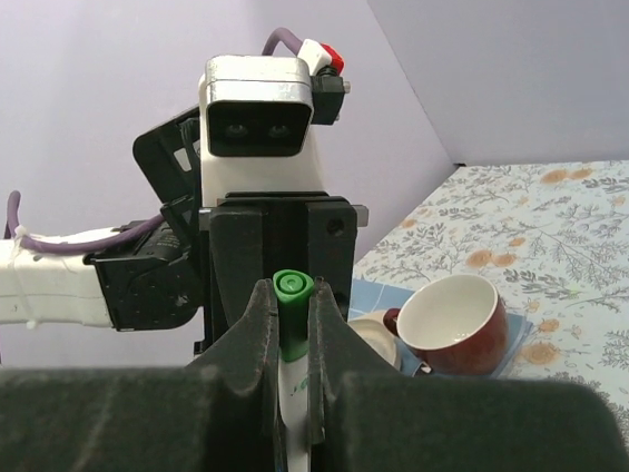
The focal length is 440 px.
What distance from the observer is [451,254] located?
681 mm

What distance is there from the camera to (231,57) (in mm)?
167

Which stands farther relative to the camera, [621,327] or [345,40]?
[345,40]

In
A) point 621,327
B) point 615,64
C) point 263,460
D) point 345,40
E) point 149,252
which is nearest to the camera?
point 263,460

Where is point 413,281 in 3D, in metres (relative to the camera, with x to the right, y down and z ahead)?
(0.153, 0.070, 0.682)

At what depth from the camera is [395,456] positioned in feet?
0.101

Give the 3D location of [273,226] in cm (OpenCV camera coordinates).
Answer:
(-1.8, -0.4, 19.2)

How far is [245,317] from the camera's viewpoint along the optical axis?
0.109 metres

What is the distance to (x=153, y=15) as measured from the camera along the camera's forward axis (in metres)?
0.665

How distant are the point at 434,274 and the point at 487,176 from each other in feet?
0.865

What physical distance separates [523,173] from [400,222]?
10.09 inches

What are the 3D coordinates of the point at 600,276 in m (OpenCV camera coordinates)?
(0.316, 0.045, 0.490)

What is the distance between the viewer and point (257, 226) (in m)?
0.177

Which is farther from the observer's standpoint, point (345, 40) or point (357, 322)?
point (345, 40)

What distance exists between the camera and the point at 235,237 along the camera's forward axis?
17.6cm

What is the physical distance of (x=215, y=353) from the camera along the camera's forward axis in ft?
0.283

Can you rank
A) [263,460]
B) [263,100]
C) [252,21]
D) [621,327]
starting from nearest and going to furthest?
[263,460] → [263,100] → [621,327] → [252,21]

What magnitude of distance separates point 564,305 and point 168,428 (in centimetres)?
54.0

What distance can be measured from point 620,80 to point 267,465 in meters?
0.709

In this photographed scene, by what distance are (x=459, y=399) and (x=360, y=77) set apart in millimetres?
879

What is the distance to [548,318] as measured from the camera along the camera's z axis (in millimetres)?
484

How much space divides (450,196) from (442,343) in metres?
0.401

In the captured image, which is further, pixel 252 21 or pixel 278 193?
pixel 252 21
